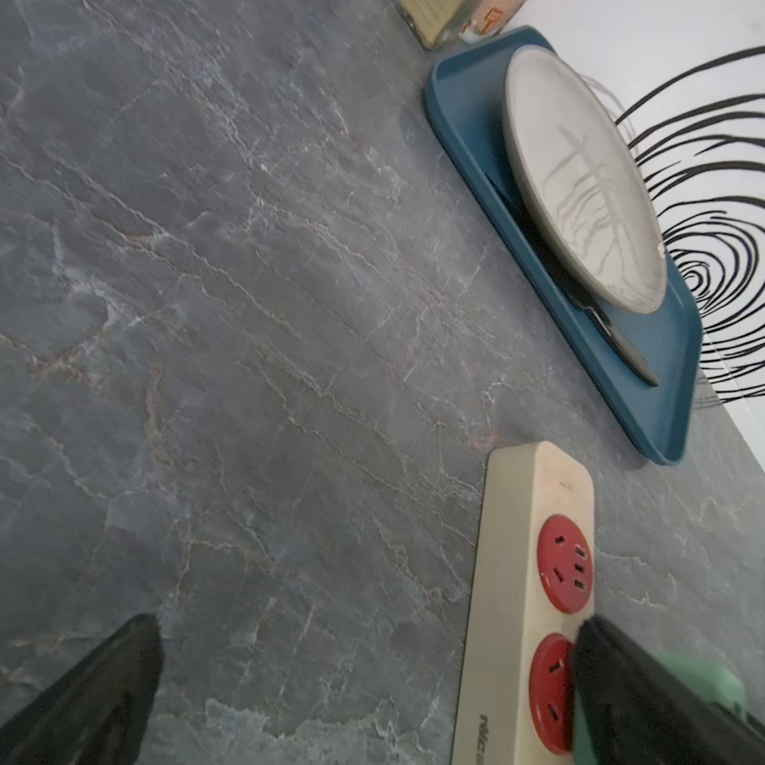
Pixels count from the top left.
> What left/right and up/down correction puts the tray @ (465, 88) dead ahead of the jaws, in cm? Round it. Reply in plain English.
You'd go 6 cm right and 13 cm up.
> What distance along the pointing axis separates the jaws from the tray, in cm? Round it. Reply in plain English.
28 cm in the pointing direction.
